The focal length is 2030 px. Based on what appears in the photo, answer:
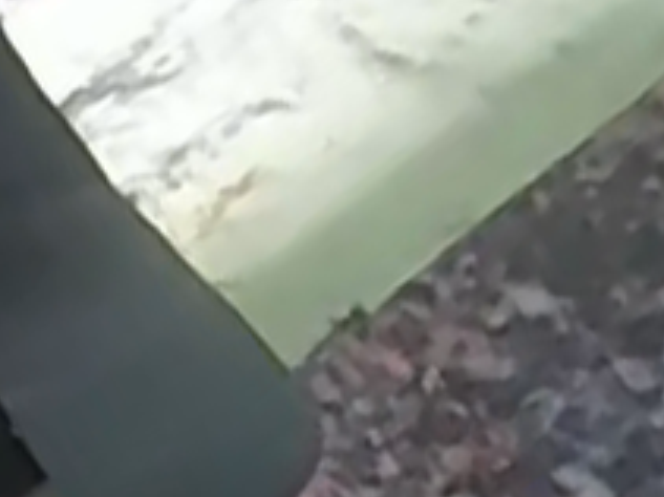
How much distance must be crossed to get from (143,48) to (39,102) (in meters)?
0.02

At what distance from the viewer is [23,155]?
33.7cm

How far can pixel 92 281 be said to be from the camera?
0.31 m

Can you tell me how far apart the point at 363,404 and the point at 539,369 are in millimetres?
26

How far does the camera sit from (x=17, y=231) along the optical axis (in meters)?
0.32

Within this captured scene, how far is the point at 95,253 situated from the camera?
1.042ft

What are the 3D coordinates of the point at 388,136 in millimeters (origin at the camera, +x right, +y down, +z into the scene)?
(10, -19, 348)

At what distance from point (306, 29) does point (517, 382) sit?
0.10 m

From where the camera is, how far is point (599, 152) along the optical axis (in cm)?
31.2

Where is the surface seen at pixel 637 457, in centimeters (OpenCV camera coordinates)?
(4.2, 2.9, 27.9)

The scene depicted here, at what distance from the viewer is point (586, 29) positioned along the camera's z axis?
1.182ft

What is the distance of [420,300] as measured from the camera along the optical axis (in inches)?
11.63

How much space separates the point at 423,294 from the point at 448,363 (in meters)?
0.01

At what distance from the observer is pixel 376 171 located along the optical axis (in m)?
0.34

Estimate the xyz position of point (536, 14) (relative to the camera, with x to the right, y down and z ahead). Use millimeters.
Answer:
(37, -42, 363)

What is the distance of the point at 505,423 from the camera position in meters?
0.28
